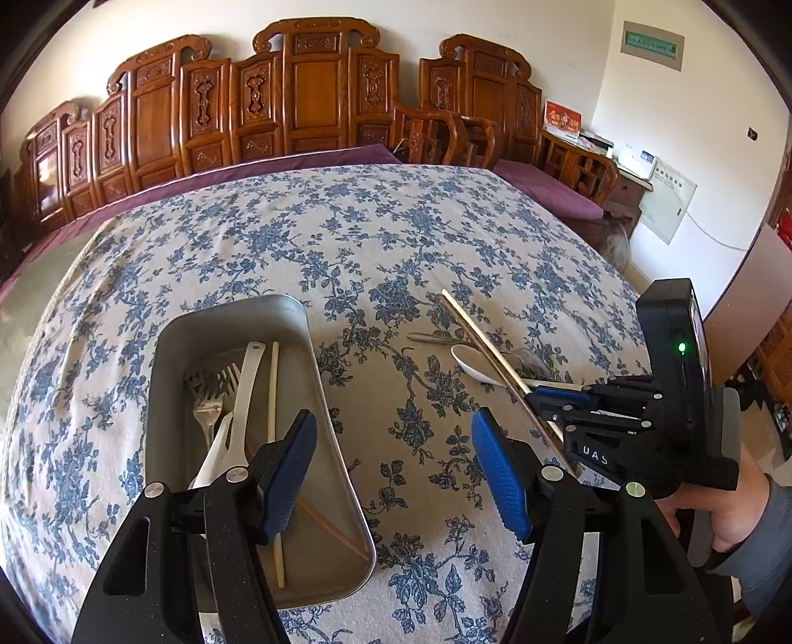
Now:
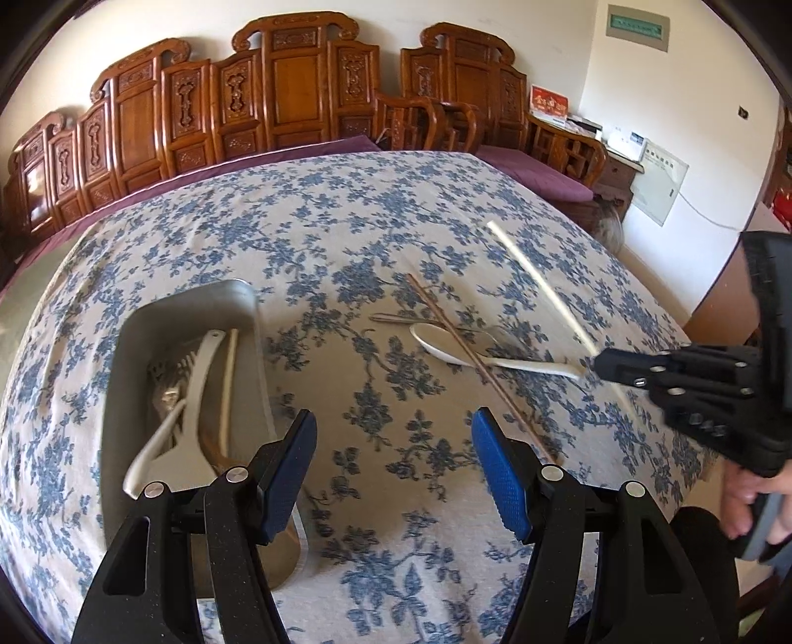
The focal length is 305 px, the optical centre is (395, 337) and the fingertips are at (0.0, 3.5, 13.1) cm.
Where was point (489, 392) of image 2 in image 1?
[518, 411]
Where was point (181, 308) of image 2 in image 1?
[223, 320]
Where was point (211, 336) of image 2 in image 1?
[252, 348]
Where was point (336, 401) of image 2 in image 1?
[380, 416]
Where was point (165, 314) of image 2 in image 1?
[205, 325]
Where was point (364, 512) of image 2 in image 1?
[410, 520]
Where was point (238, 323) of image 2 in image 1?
[281, 337]
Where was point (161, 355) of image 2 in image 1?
[196, 364]
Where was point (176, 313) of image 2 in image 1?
[217, 325]
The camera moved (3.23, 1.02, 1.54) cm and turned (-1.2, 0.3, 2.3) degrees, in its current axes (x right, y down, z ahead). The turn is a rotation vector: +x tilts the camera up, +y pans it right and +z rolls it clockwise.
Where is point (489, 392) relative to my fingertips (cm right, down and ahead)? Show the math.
Match in image 1: (518, 411)
Lens distortion: too large to triangulate
Depth by eye ≈ 22.5 cm
Right of the camera ≈ 7.3 cm
Down from the camera ≈ 4.3 cm
Offset = (right, down, depth) − fingertips = (7.3, 4.3, 22.5) − (0.0, 3.5, 13.1) = (7.3, 0.8, 9.4) cm
Is that point where the fingertips would close? no
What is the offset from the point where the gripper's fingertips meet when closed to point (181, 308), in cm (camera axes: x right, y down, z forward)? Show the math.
Match in image 1: (223, 320)
Lens distortion: too large to triangulate
Depth by eye ≈ 20.1 cm
Right of the camera ≈ -17.2 cm
Down from the camera ≈ -2.3 cm
Offset = (right, down, depth) − fingertips = (-17.2, -2.3, 20.1) − (0.0, 3.5, 13.1) = (-17.2, -5.8, 7.0) cm
Is that point where the fingertips would close? no
